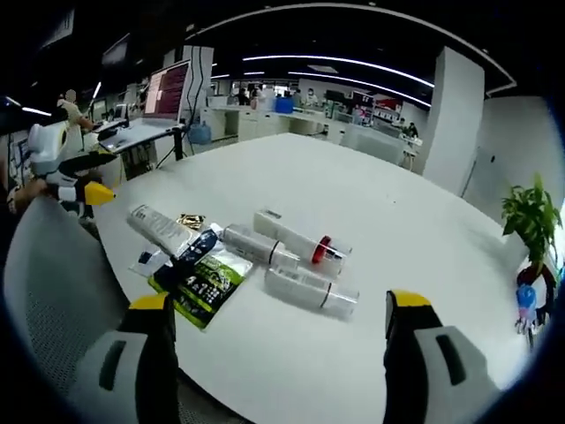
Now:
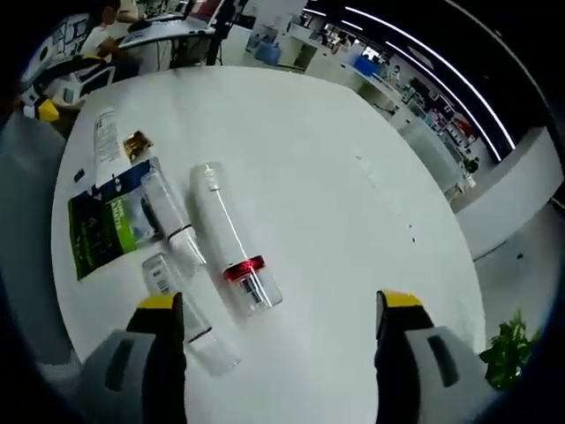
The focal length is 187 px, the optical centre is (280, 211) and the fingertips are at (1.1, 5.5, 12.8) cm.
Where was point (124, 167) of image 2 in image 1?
[193, 237]
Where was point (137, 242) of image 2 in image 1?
[242, 275]
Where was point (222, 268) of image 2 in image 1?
[309, 258]
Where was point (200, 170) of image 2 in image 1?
[260, 214]
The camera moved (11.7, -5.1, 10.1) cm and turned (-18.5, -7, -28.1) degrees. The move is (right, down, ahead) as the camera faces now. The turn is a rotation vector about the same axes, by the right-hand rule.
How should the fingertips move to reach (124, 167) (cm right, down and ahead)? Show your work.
In image 1: (193, 237)
Lens distortion: too large to triangulate
Depth by eye ~ 17.2 cm
Right of the camera ~ -20.3 cm
Down from the camera ~ -5.7 cm
Offset = (right, down, depth) - fingertips = (-20.3, -5.7, 17.2) - (1.1, 5.5, 12.8) = (-21.4, -11.2, 4.4) cm
Would closing now pinch that exact spot? no
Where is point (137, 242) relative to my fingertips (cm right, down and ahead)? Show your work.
In image 1: (242, 275)
Lens distortion: too large to triangulate
Depth by eye ~ 15.0 cm
Right of the camera ~ -15.0 cm
Down from the camera ~ 3.2 cm
Offset = (right, down, depth) - fingertips = (-15.0, 3.2, 15.0) - (1.1, 5.5, 12.8) = (-16.1, -2.3, 2.2) cm
Would closing now pinch that exact spot? no
